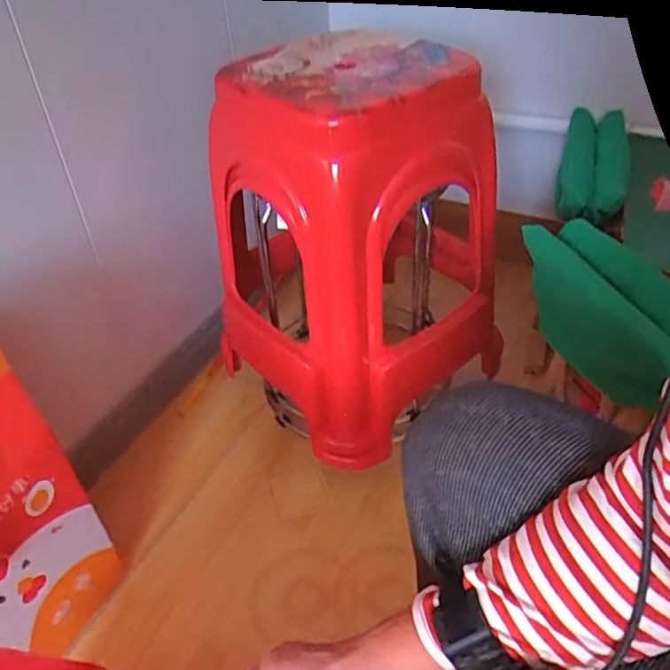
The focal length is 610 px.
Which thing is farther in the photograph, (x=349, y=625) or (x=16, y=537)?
(x=349, y=625)

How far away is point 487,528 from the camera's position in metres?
0.435

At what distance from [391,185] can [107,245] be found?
1.425 ft

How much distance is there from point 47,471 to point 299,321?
0.659 meters

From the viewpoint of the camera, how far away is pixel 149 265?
3.492ft

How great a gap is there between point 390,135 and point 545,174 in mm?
785

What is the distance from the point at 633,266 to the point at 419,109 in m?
0.357

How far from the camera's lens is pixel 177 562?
88.0 centimetres

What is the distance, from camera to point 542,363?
1225 mm

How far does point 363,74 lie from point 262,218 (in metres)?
0.241

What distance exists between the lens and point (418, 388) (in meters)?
0.915

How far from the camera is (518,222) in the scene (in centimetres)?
137.4

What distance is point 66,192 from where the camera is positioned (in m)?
0.673

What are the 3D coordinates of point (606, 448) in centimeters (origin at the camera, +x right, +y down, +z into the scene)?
(19.6, 8.2, 44.3)

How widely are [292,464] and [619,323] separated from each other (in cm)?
54.5

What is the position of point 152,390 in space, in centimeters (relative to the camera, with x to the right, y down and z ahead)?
(-33.9, 10.3, 114.1)

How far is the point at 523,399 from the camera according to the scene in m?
0.456

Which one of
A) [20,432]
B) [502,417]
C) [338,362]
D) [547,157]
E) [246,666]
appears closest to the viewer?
[502,417]

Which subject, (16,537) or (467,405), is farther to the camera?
(16,537)

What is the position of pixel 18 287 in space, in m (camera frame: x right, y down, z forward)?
(-0.421, -0.063, 0.814)

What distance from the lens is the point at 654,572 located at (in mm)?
353

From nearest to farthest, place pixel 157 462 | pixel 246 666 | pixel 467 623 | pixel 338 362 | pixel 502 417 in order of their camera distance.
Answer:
pixel 467 623 < pixel 502 417 < pixel 246 666 < pixel 338 362 < pixel 157 462

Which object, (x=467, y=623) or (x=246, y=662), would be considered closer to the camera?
(x=467, y=623)
